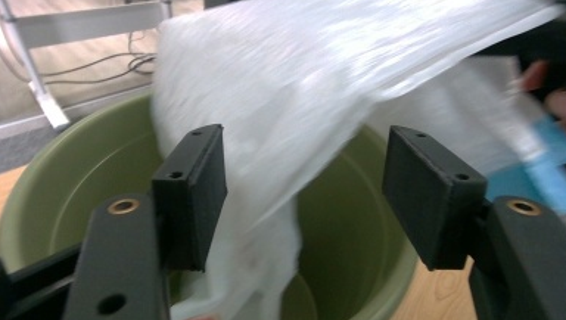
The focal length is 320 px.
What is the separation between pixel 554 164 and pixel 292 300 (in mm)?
242

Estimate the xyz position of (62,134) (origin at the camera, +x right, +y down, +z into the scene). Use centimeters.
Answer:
(-13.4, -1.5, 19.6)

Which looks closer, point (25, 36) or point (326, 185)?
point (326, 185)

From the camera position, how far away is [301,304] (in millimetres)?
310

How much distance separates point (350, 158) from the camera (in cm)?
24.4

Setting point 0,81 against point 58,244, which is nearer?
point 58,244

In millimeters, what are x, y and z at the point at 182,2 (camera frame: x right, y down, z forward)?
(-966, -1513, 3058)

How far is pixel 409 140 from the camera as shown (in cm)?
9.7

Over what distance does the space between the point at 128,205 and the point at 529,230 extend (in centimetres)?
8.6

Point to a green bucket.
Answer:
(71,182)

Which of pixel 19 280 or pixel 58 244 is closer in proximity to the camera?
pixel 19 280

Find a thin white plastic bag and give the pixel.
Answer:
(305, 77)

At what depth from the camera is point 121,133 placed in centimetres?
23.1

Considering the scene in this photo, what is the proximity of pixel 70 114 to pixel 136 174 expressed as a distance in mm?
1654

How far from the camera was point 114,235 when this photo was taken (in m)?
0.063

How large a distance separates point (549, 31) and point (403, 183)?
110 millimetres

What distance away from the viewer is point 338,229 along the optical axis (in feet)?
0.857

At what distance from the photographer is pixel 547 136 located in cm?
15.9

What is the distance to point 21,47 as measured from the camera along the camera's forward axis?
147.8 cm
